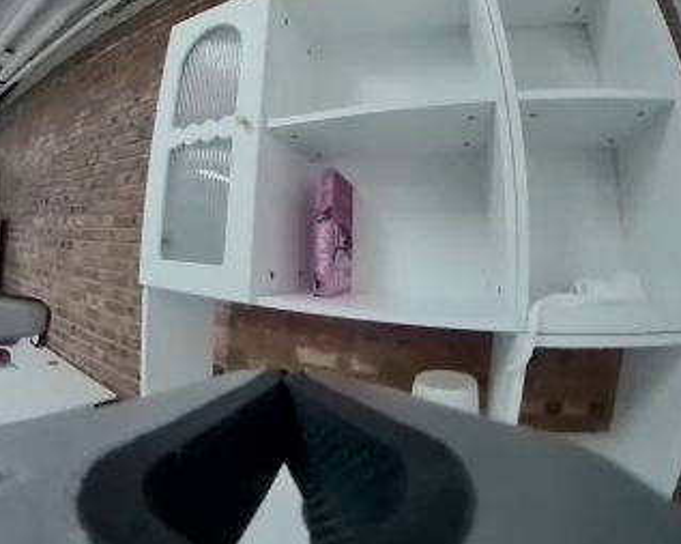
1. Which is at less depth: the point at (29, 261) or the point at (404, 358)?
point at (404, 358)
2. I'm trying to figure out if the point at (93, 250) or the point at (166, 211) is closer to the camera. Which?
point at (166, 211)
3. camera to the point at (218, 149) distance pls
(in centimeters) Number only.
55.2
